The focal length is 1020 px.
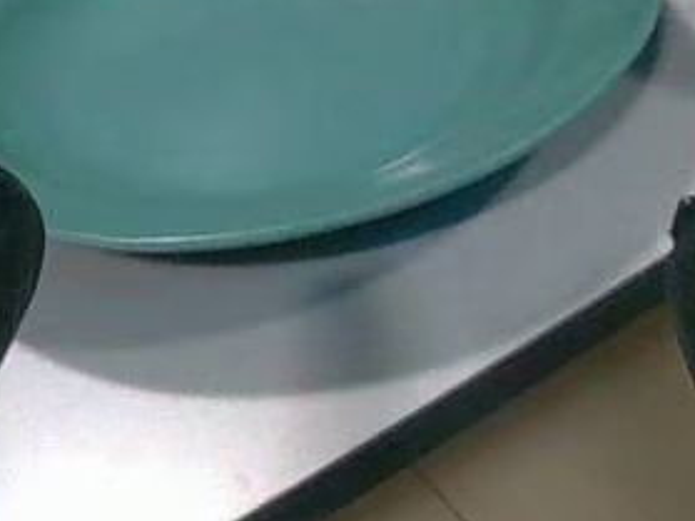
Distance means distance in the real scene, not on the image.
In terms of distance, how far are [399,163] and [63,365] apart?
0.305 ft

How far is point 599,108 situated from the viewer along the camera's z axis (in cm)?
27.4

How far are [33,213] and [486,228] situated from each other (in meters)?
0.16

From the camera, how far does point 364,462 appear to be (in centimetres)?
21.2

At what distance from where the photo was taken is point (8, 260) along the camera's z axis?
0.297 feet

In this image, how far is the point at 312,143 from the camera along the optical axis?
0.883 ft

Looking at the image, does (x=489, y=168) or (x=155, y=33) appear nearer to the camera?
(x=489, y=168)

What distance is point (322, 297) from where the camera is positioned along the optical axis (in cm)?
23.8

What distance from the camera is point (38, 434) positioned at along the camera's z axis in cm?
22.0

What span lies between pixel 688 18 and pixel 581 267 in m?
0.11

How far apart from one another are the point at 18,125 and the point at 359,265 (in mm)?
110

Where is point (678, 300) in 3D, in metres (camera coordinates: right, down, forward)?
(0.031, 0.004, 0.101)

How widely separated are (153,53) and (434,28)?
87 millimetres

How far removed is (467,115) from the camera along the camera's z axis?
26.2 cm

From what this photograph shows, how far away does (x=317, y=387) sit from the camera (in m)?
0.22

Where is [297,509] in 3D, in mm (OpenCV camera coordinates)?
(-10, 48, 207)

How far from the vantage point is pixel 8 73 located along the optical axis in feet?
0.98

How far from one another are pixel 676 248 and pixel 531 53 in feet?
0.58

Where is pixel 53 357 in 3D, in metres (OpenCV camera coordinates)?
(-0.068, 0.022, 0.233)
